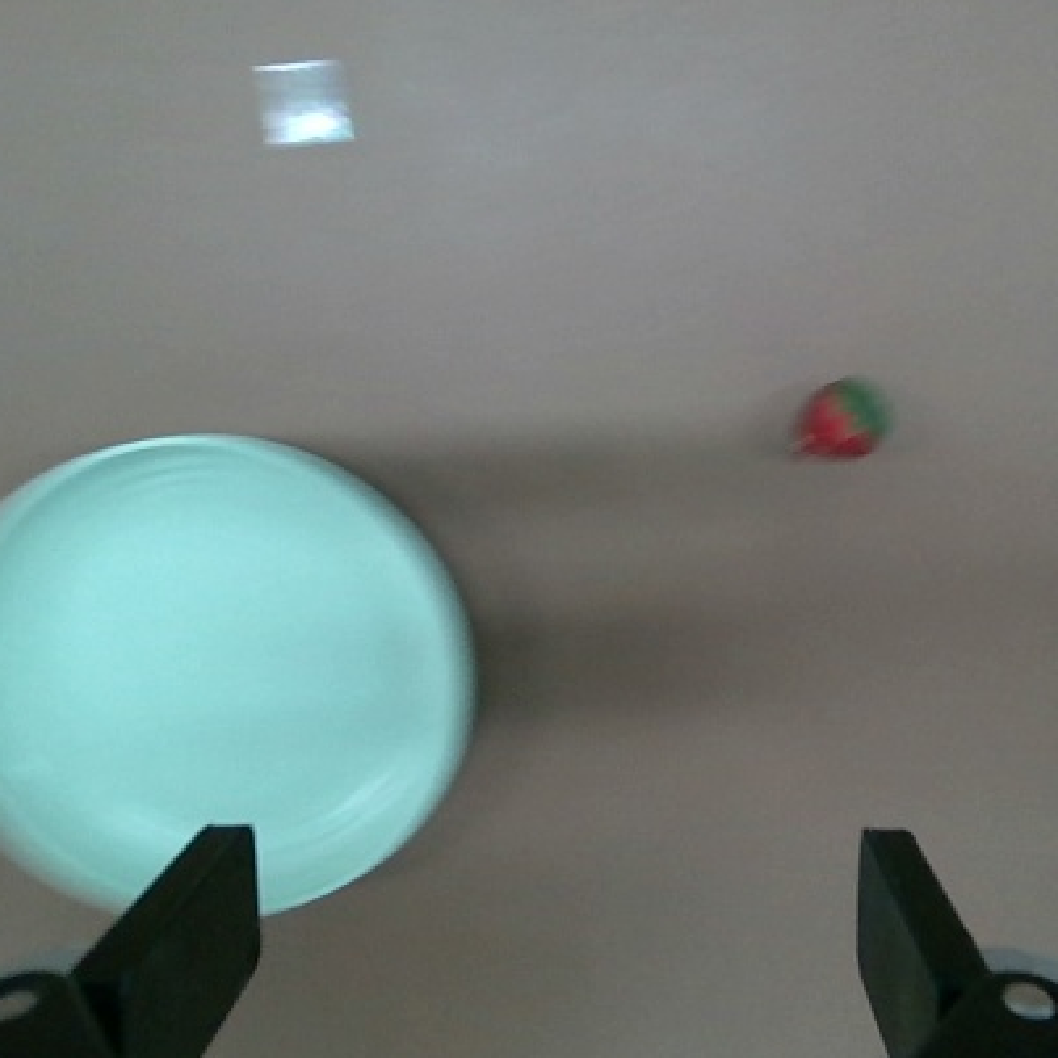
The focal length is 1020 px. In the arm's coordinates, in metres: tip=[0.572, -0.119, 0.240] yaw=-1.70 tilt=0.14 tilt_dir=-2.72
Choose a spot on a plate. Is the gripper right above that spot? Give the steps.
Plate: at (192, 631)
Going straight down, the gripper lands at: (553, 490)
Error right in the image: about -0.146 m
Error up in the image: about -0.051 m
Image right, in the arm's axes = (cos(yaw), sin(yaw)) = (cos(-1.70), sin(-1.70)) = (-0.129, -0.992)
Image up, in the arm's axes = (-sin(yaw), cos(yaw)) = (0.992, -0.129)
Move = error right * image right + error up * image up = -0.146 * (-0.129, -0.992) + (-0.051) * (0.992, -0.129) = (-0.032, 0.151) m
Goal = tip + move = (0.572, -0.119) + (-0.032, 0.151) = (0.540, 0.032) m
Length of the move = sqrt((-0.032)^2 + 0.151^2) = 0.154 m
Lined up (within 0.02 m)? 0.154 >= 0.02, so no
